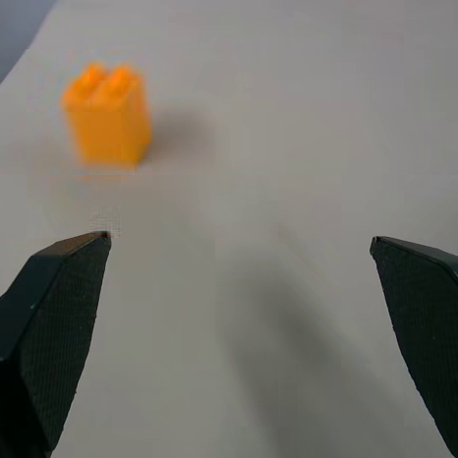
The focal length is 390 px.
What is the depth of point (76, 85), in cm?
19.5
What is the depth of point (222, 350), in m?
0.13
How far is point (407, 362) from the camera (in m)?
0.09
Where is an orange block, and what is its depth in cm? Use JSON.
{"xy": [104, 104], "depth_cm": 18.6}
